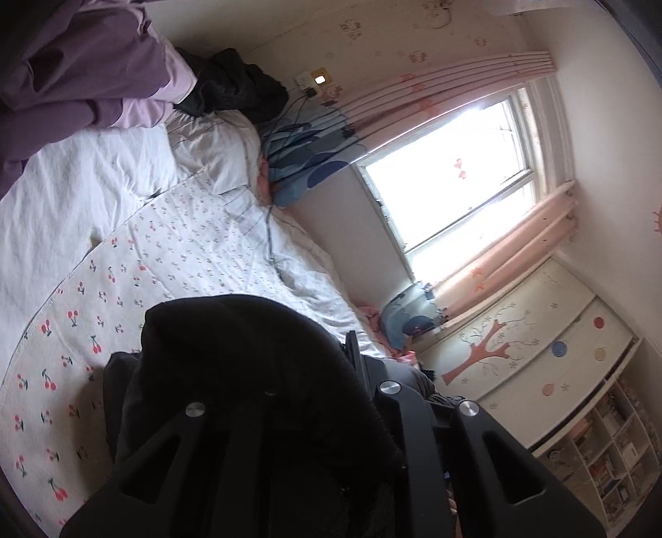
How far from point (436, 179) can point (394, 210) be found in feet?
1.151

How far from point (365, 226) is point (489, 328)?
4.796ft

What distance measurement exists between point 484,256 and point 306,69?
150.2 cm

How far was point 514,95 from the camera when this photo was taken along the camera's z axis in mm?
1064

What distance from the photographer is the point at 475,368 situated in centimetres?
170.8

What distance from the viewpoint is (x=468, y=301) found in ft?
5.362

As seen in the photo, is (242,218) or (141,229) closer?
(141,229)

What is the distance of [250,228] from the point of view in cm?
72.3

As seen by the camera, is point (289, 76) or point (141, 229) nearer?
point (141, 229)

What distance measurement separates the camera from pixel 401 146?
1208 mm

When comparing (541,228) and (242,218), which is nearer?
(242,218)

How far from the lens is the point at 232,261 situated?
58.3 cm

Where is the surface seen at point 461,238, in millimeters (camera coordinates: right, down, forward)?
(897, -274, 1603)

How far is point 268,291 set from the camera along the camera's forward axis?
68.1 centimetres

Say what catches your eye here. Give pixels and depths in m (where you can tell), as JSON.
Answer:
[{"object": "cabinet", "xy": [534, 331], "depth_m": 1.553}, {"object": "purple duvet", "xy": [83, 70]}, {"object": "black padded jacket", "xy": [232, 373]}, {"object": "cherry-print bed sheet", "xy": [83, 298]}, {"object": "white pillow", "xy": [215, 153], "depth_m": 0.569}, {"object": "window", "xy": [447, 174]}]

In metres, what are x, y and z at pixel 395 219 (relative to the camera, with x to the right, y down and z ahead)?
(0.373, -0.342, 1.449)

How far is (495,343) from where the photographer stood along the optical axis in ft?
5.667

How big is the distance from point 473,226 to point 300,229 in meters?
1.232
